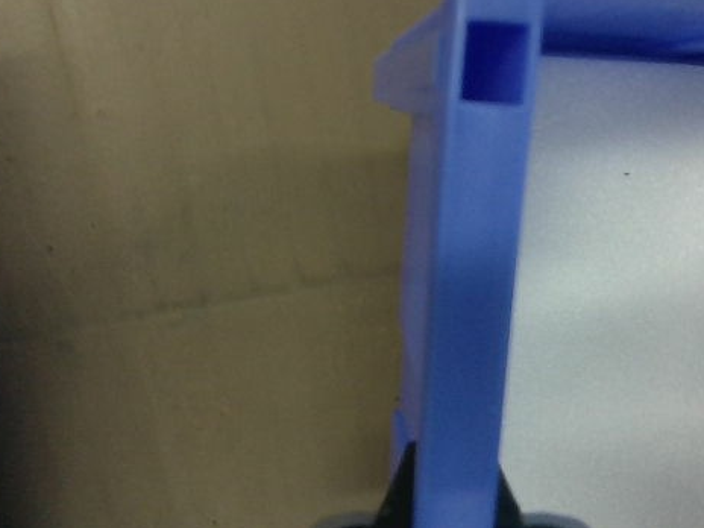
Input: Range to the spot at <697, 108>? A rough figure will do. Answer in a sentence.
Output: The spot at <697, 108> is at a depth of 206 millimeters.
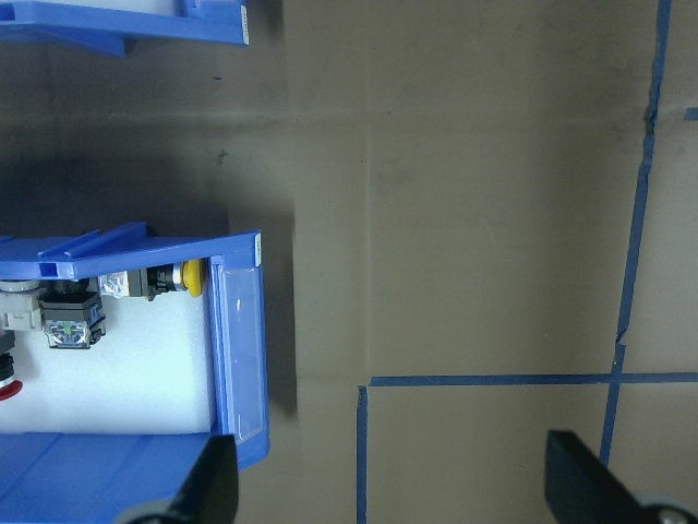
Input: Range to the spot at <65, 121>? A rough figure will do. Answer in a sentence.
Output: The spot at <65, 121> is at a depth of 415 millimeters.
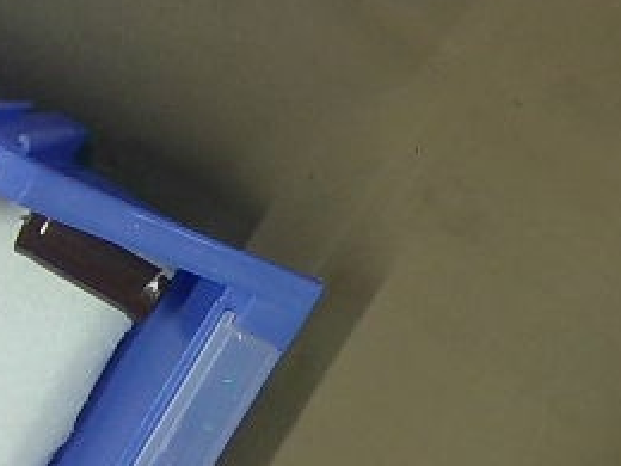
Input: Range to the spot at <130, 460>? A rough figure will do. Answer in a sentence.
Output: The spot at <130, 460> is at a depth of 387 millimeters.
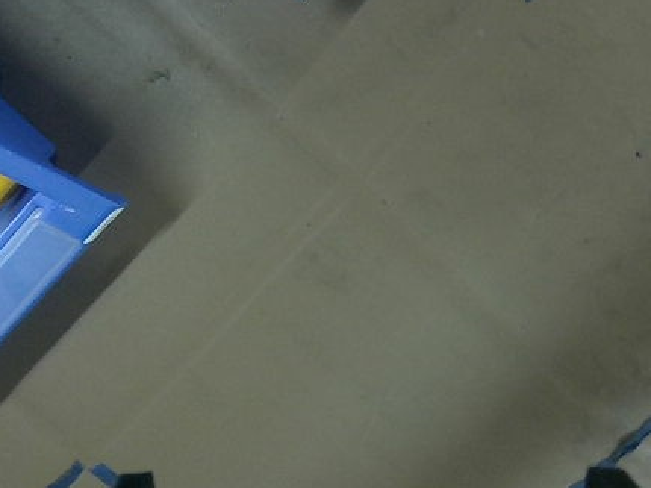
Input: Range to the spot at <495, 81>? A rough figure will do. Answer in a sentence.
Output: The spot at <495, 81> is at a depth of 390 millimeters.
